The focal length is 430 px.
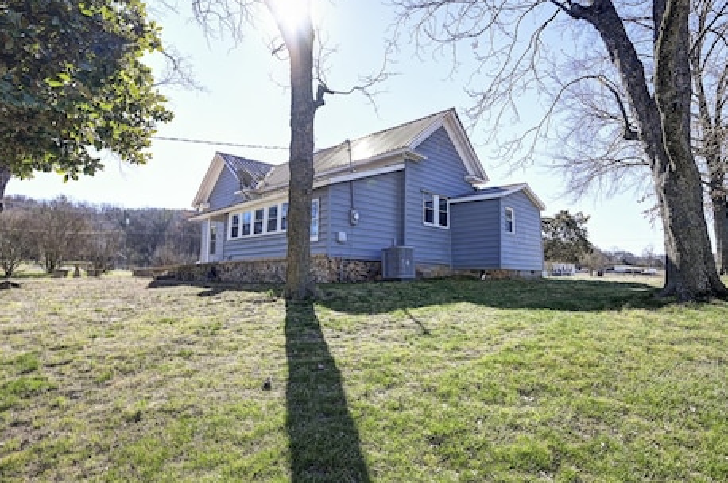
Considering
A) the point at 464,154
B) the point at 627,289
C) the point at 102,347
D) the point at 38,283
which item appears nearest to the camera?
the point at 102,347

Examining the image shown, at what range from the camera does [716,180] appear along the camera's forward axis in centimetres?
1088

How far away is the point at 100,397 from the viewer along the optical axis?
4594 millimetres

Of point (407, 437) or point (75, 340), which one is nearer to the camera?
point (407, 437)

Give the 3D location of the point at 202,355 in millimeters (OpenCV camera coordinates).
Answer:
(-2062, 1473, 5695)

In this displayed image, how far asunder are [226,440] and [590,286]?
10.7 metres

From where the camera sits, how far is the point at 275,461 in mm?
3237

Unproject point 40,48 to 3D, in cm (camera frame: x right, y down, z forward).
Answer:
(-315, -190, 442)

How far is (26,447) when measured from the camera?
3773 mm

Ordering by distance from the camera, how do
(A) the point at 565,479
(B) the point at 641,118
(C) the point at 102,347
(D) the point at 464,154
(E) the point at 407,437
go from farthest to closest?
(D) the point at 464,154 > (B) the point at 641,118 > (C) the point at 102,347 > (E) the point at 407,437 > (A) the point at 565,479

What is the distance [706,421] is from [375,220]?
436 inches

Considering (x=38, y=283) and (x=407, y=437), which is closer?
(x=407, y=437)

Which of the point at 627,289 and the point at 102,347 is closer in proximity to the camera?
the point at 102,347

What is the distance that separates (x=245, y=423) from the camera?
384 centimetres

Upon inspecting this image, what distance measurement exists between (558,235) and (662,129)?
2442 centimetres

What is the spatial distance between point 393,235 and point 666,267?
825 cm

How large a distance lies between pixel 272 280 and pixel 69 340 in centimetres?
827

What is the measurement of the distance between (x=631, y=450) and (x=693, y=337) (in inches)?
131

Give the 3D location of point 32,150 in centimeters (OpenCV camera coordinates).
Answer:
(-395, -110, 542)

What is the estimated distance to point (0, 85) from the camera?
157 inches

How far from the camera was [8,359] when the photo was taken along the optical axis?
5.63 meters

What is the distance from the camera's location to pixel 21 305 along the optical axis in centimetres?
886

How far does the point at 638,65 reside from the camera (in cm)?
773
